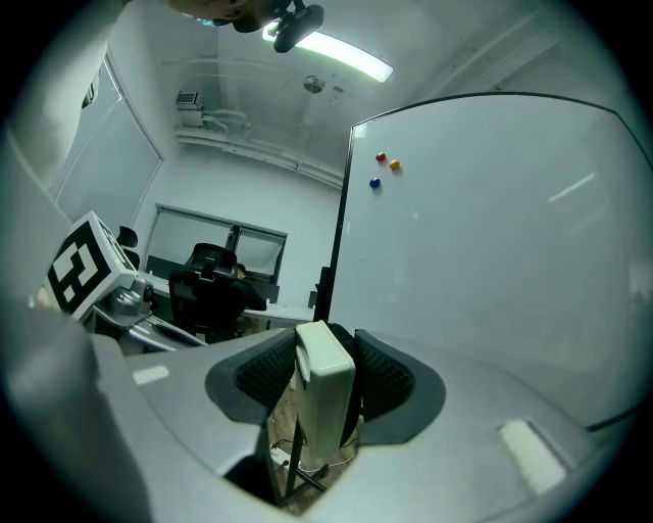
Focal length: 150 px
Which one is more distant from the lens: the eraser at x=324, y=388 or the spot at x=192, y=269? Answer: The more distant is the spot at x=192, y=269.
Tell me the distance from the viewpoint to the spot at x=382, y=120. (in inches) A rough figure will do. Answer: It's 17 inches away.
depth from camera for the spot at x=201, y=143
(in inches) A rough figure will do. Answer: About 64 inches from the camera.
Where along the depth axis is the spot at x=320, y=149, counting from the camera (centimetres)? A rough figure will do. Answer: Approximately 234 centimetres.
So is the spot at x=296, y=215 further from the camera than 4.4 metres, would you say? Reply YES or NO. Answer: NO.
